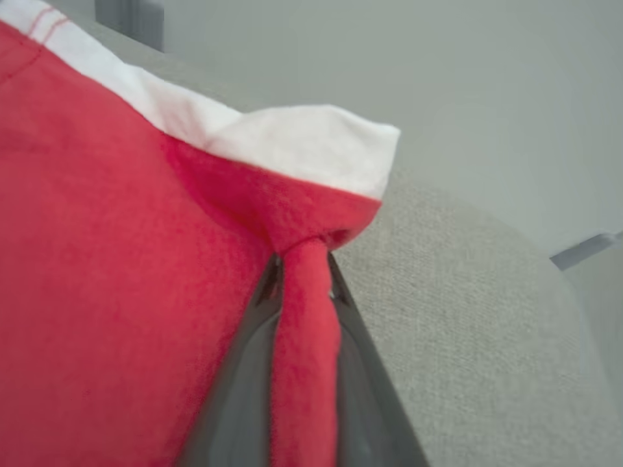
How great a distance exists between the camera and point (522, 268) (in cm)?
26.8

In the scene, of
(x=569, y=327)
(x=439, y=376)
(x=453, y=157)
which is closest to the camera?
(x=439, y=376)

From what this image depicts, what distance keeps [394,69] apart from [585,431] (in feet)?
1.522

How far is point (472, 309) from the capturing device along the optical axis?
0.212 meters

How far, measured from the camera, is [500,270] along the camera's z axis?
0.252 metres

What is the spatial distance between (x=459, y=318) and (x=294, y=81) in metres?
0.451

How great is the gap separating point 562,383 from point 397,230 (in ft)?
0.468

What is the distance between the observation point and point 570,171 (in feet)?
1.893

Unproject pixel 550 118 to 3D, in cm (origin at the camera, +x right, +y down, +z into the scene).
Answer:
(36.7, -17.7, 51.0)

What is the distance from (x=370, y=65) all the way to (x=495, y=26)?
6.45 inches

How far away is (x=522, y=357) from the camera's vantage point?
0.686ft

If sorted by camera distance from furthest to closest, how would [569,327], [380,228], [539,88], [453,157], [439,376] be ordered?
[453,157] > [539,88] > [569,327] > [380,228] > [439,376]

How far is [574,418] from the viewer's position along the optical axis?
0.652ft

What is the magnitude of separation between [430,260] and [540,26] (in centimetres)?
40.7

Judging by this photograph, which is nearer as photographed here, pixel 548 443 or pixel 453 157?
pixel 548 443

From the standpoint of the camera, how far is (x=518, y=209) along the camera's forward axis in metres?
0.659

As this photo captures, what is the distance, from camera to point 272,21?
0.453m

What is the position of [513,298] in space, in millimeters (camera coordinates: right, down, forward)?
(144, 47, 240)

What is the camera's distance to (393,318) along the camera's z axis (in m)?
0.177

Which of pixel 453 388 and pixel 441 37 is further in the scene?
pixel 441 37

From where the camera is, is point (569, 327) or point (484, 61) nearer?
point (569, 327)

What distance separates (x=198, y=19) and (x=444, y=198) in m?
0.445

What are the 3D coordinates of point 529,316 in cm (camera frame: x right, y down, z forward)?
(15.4, 5.9, 23.7)
